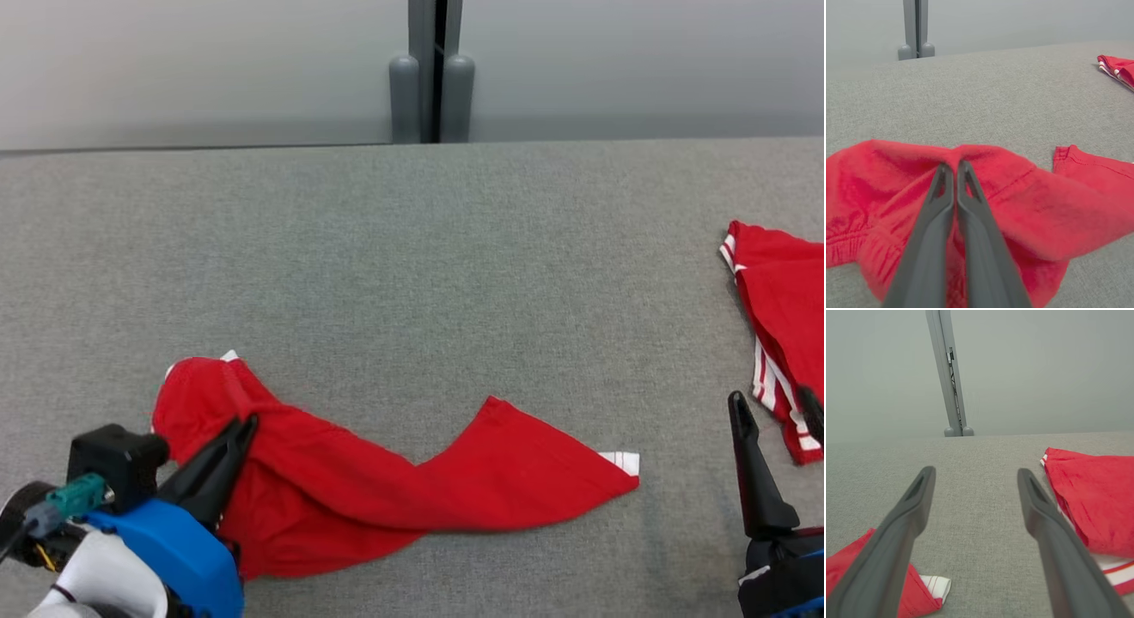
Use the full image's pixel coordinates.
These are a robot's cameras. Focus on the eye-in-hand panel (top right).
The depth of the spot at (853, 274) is 17.5 cm.
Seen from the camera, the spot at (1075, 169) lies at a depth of 26.2 cm.
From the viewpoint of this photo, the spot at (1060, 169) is 25.9 cm away.
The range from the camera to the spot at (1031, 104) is 33.3 cm.
